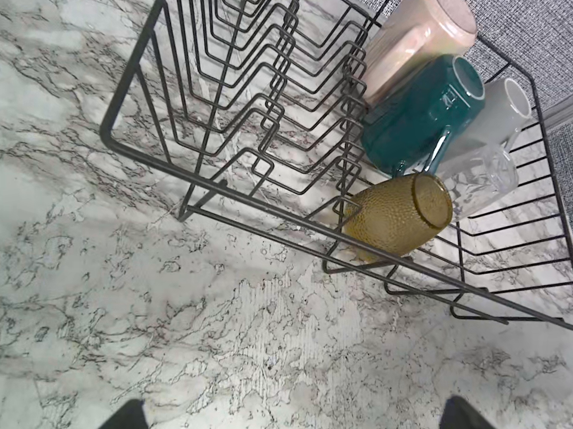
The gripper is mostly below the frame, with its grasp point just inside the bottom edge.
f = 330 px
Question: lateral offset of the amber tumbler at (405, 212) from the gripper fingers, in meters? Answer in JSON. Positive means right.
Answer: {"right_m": 0.099}

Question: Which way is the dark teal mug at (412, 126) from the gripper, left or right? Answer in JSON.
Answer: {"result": "right"}

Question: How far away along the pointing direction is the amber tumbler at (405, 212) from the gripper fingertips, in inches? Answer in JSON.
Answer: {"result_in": 7.6}

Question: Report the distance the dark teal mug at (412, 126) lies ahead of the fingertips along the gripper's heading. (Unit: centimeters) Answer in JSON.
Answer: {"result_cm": 28.2}

